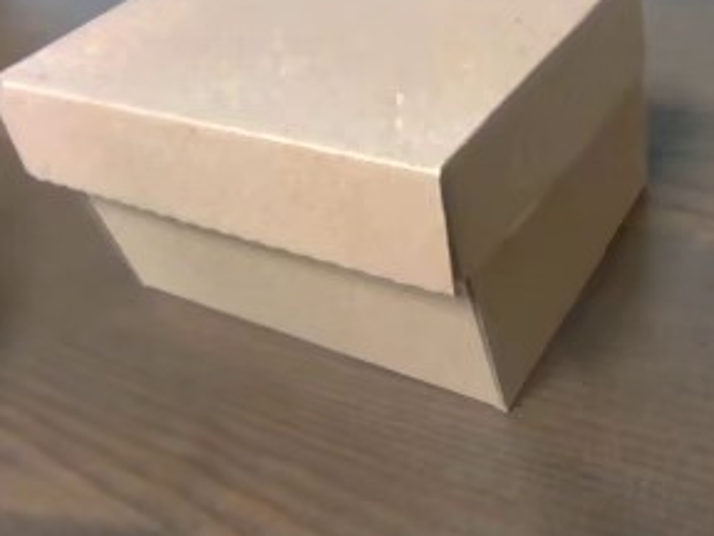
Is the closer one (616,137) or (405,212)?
(405,212)

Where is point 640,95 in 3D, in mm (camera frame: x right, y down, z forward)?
(110, -67, 300)

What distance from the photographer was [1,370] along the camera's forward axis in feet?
1.23

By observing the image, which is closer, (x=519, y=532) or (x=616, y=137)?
(x=519, y=532)

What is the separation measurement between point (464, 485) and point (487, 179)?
10.2 centimetres

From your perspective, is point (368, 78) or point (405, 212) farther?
point (368, 78)

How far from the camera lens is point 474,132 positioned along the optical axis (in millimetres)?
216

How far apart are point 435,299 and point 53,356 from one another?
19.7cm

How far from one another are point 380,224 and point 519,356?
7.9cm

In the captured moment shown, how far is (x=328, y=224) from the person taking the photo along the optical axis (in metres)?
0.24

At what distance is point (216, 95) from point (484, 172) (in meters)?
0.09

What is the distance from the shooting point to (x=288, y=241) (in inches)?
10.19

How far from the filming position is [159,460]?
309 millimetres

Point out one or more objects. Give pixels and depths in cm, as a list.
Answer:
- box (355,152): 22.2 cm

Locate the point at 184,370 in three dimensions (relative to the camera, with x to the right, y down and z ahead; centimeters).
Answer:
(-6.8, 4.2, 34.0)

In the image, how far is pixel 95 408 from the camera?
340 mm

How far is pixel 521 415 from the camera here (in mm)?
272

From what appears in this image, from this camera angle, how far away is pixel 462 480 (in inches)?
10.29
